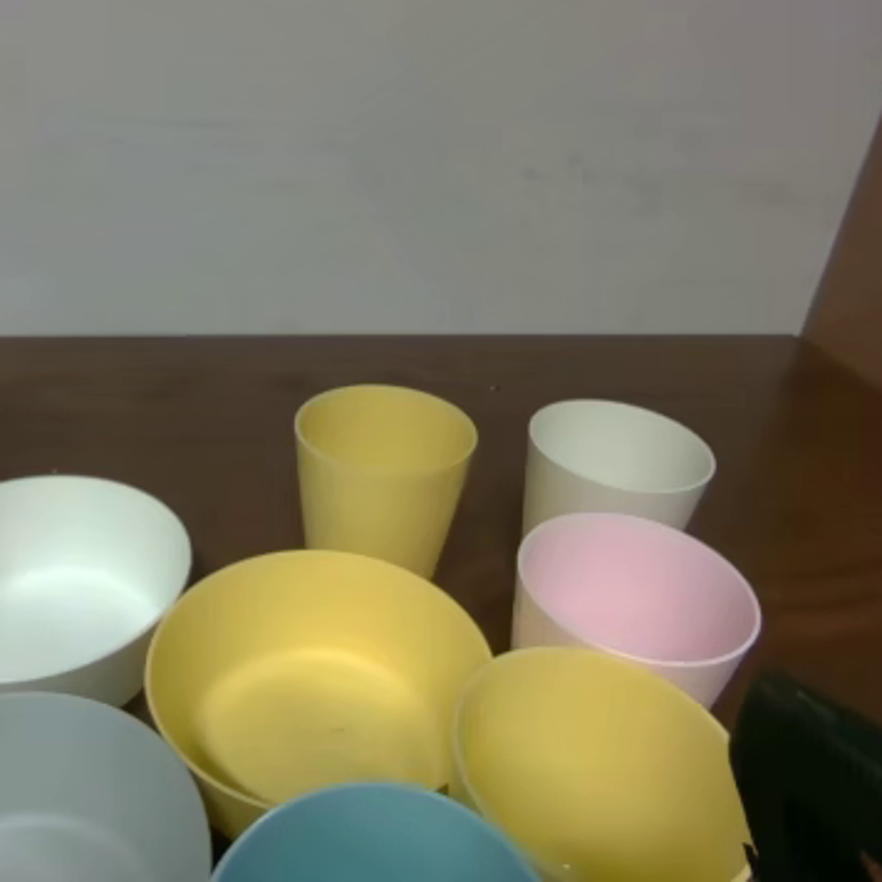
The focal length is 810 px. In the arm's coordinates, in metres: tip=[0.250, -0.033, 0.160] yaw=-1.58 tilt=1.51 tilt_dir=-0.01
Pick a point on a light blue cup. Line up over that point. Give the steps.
Light blue cup: at (362, 831)
Going straight down, the gripper lands: below the image
Error right in the image ~ 0.008 m
Error up in the image ~ 0.059 m
Image right, in the arm's axes = (cos(yaw), sin(yaw)) = (cos(-1.58), sin(-1.58)) = (-0.009, -1.000)
Image up, in the arm's axes = (-sin(yaw), cos(yaw)) = (1.000, -0.009)
Move = error right * image right + error up * image up = 0.008 * (-0.009, -1.000) + 0.059 * (1.000, -0.009) = (0.059, -0.009) m
New position = tip + move = (0.250, -0.033) + (0.059, -0.009) = (0.309, -0.042) m
Distance to move = sqrt(0.059**2 + (-0.009)**2) = 0.060 m
Lined up before moving (within 0.02 m)? 0.060 >= 0.02, so no
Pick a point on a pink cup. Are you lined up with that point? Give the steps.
Pink cup: at (633, 593)
Going straight down, the gripper lands: below the image
Error right in the image ~ 0.114 m
Error up in the image ~ 0.176 m
Image right, in the arm's axes = (cos(yaw), sin(yaw)) = (cos(-1.58), sin(-1.58)) = (-0.009, -1.000)
Image up, in the arm's axes = (-sin(yaw), cos(yaw)) = (1.000, -0.009)
Move = error right * image right + error up * image up = 0.114 * (-0.009, -1.000) + 0.176 * (1.000, -0.009) = (0.175, -0.116) m
New position = tip + move = (0.250, -0.033) + (0.175, -0.116) = (0.425, -0.149) m
Distance to move = sqrt(0.175**2 + (-0.116)**2) = 0.210 m
Lined up (within 0.02 m)? 0.210 >= 0.02, so no
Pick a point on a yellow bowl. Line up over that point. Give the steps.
Yellow bowl: at (313, 657)
Going straight down, the gripper lands: below the image
Error right in the image ~ -0.008 m
Error up in the image ~ 0.183 m
Image right, in the arm's axes = (cos(yaw), sin(yaw)) = (cos(-1.58), sin(-1.58)) = (-0.009, -1.000)
Image up, in the arm's axes = (-sin(yaw), cos(yaw)) = (1.000, -0.009)
Move = error right * image right + error up * image up = -0.008 * (-0.009, -1.000) + 0.183 * (1.000, -0.009) = (0.183, 0.006) m
New position = tip + move = (0.250, -0.033) + (0.183, 0.006) = (0.433, -0.027) m
Distance to move = sqrt(0.183**2 + 0.006**2) = 0.183 m
Lined up before moving (within 0.02 m)? 0.183 >= 0.02, so no
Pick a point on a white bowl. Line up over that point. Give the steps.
White bowl: at (28, 580)
Going straight down, the gripper lands: below the image
Error right in the image ~ -0.136 m
Error up in the image ~ 0.215 m
Image right, in the arm's axes = (cos(yaw), sin(yaw)) = (cos(-1.58), sin(-1.58)) = (-0.009, -1.000)
Image up, in the arm's axes = (-sin(yaw), cos(yaw)) = (1.000, -0.009)
Move = error right * image right + error up * image up = -0.136 * (-0.009, -1.000) + 0.215 * (1.000, -0.009) = (0.216, 0.134) m
New position = tip + move = (0.250, -0.033) + (0.216, 0.134) = (0.466, 0.101) m
Distance to move = sqrt(0.216**2 + 0.134**2) = 0.254 m
Lined up before moving (within 0.02 m)? 0.254 >= 0.02, so no
